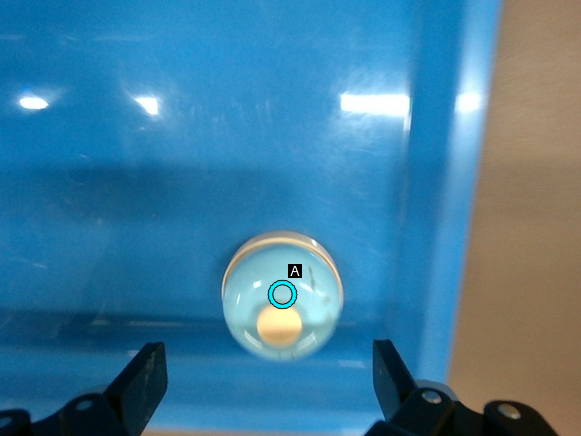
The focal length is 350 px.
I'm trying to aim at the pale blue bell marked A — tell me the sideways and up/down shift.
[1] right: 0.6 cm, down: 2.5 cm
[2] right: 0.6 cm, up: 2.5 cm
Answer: [2] right: 0.6 cm, up: 2.5 cm
